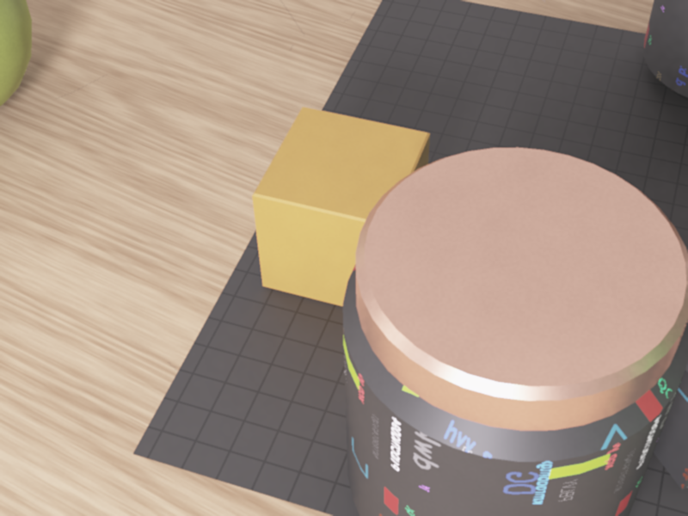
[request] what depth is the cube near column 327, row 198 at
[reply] About 31.3 cm.
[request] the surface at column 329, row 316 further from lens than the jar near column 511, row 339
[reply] Yes.
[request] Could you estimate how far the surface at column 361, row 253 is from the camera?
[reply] Its depth is about 23.0 cm.
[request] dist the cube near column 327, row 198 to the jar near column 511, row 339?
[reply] Looks like 11.3 cm.
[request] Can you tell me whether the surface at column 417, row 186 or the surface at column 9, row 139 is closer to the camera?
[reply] The surface at column 417, row 186 sits closer.
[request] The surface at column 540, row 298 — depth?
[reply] Maybe 21.9 cm.
